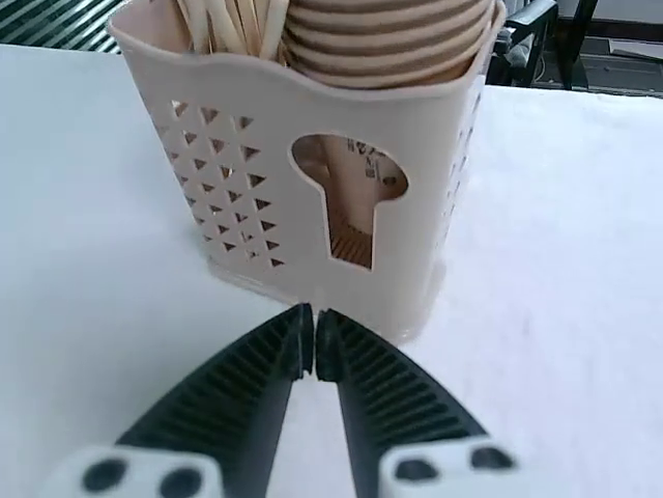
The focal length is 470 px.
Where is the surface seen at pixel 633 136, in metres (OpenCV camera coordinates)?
(0.233, -0.090, 0.375)

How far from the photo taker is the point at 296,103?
0.556 feet

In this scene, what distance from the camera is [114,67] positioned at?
0.488 metres

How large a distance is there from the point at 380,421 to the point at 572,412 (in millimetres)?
191

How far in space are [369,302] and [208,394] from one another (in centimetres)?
16.7

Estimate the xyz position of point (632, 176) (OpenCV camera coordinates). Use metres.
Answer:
(0.214, -0.054, 0.347)

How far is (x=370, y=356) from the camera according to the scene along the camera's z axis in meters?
0.111

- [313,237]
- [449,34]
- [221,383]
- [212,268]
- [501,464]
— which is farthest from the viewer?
[212,268]

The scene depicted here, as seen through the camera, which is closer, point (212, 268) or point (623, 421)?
point (623, 421)

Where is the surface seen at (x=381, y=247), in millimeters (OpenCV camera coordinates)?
(18, -1, 215)

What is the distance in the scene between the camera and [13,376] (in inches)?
10.36

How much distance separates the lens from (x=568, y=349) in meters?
0.260

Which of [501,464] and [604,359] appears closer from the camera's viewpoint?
[501,464]

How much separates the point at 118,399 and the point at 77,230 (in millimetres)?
146

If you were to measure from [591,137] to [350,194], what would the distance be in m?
0.270

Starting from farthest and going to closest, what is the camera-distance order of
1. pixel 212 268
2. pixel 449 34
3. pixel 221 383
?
pixel 212 268 > pixel 449 34 > pixel 221 383

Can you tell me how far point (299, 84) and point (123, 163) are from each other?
0.913 ft

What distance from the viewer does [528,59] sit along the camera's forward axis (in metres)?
0.726

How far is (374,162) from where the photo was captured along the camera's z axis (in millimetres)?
184

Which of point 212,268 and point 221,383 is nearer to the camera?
point 221,383

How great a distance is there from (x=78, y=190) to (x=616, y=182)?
0.407 meters

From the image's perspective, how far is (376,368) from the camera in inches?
4.17

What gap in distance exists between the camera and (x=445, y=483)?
0.071 metres
